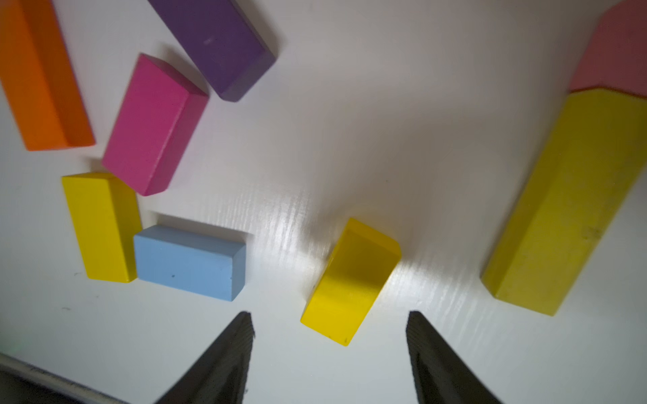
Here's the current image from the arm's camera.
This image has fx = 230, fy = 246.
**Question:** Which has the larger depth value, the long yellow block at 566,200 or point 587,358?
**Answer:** point 587,358

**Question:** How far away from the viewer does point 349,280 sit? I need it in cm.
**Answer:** 11.8

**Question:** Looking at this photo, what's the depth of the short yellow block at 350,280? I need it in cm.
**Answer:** 11.8

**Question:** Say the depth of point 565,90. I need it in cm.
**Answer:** 9.8

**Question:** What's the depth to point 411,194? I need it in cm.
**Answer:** 11.8

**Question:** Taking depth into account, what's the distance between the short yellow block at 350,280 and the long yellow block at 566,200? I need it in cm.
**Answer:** 10.1

